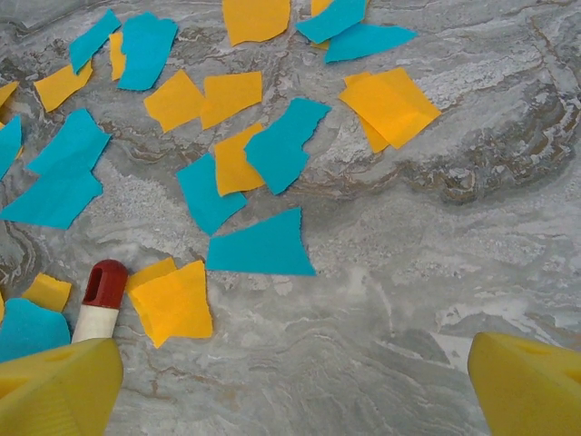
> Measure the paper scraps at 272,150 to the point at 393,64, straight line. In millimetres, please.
Around 108 mm.
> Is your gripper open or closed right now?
It is open
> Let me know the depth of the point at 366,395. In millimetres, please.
Around 189 mm.
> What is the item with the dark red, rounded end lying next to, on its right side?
Orange scraps
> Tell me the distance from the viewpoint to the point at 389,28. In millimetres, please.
Around 268 mm.
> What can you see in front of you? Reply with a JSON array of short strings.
["blue scraps", "orange scraps", "object with a dark red end and a whitish part", "grey marbled surface", "yellow gripper fingers"]
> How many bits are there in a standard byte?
Eight bits
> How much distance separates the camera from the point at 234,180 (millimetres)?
Around 253 mm.
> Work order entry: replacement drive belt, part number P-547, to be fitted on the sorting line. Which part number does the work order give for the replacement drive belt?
The work order gives part number P-547 for the drive belt.
